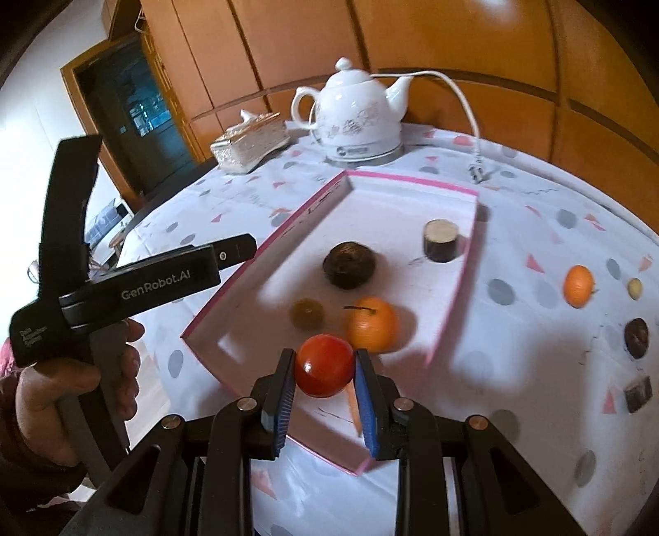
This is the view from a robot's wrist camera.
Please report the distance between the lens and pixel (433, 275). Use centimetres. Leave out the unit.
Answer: 21.7
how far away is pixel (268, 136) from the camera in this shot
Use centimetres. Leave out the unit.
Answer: 52.2
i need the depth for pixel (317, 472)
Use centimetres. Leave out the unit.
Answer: 13.8
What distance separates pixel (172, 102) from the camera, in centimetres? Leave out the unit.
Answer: 157.3
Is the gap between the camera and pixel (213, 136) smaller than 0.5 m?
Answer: nope
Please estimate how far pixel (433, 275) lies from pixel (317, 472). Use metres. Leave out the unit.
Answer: 0.189
